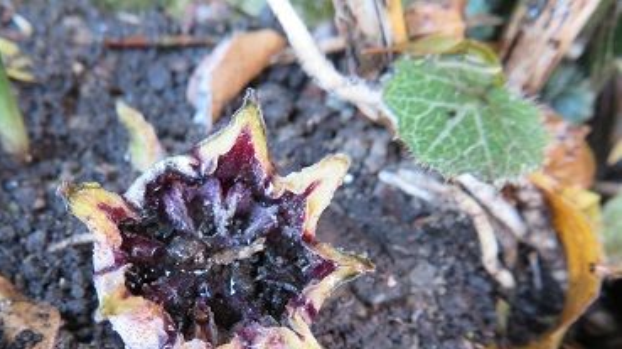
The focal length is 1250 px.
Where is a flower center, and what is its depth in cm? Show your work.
Position in the image: (218, 253)
Endpoints: (122, 236), (331, 270)
Span in pixels = √((331 − 122)² + (270 − 236)²) = 212 px
Physical span ≈ 3.2 cm
Depth = focal length × physical span ÷ span in pixels = 1250 × 3.2 ÷ 212 = 18.9 cm
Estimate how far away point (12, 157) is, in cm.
21.8
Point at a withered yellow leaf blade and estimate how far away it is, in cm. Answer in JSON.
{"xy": [575, 290], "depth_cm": 21.4}
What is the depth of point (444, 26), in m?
0.22
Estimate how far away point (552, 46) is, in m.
0.22
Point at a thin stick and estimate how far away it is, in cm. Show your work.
Position in the image: (464, 206)
Endpoints: (385, 171), (514, 280)
Span in pixels = √((514 − 385)² + (280 − 171)²) = 169 px
Physical span ≈ 2.9 cm
Depth = focal length × physical span ÷ span in pixels = 1250 × 2.9 ÷ 169 = 21.4 cm
